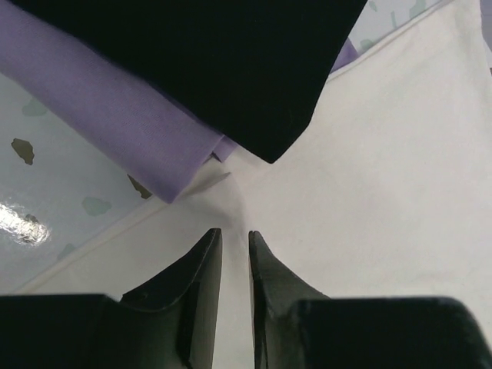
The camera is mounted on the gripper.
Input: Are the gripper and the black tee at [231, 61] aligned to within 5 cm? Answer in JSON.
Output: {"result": false}
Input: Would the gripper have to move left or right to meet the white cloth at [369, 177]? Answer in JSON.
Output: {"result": "right"}
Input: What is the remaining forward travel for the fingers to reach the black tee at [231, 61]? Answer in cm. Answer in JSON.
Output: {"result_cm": 4.8}
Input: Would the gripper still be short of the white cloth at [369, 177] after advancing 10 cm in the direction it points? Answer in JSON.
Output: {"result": false}
